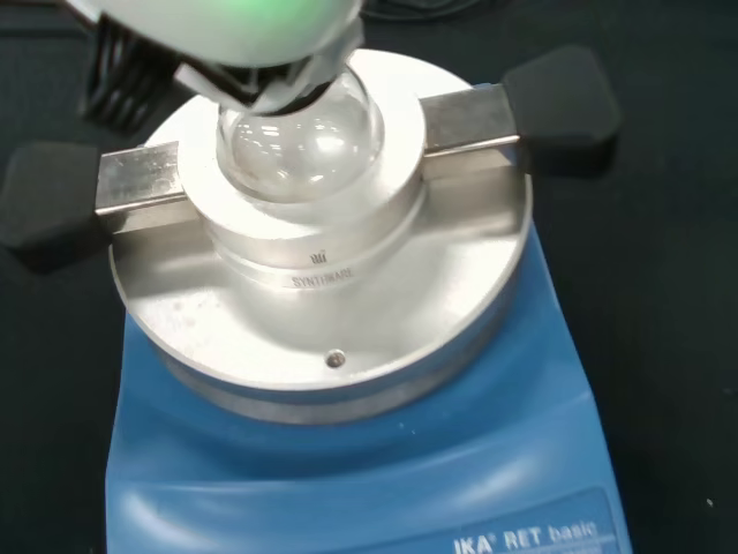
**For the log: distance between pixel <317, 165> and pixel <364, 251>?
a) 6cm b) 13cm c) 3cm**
c) 3cm

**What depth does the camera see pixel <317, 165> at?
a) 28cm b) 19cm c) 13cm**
b) 19cm

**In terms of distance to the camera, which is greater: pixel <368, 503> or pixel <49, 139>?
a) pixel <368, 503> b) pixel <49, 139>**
b) pixel <49, 139>

